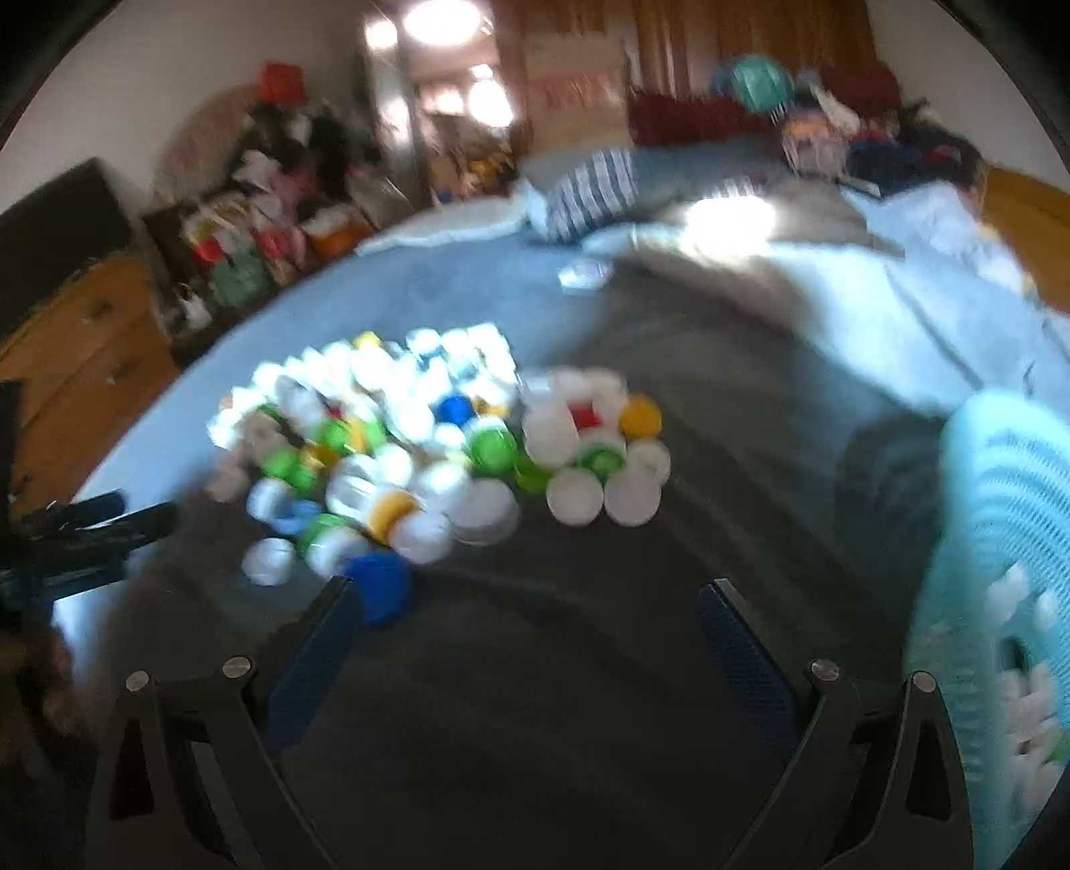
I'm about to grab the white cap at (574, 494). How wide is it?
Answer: My estimate is 0.030 m.
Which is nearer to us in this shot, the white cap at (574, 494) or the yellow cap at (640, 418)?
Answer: That would be the white cap.
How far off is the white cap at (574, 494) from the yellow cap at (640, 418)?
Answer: Around 0.084 m, point to point.
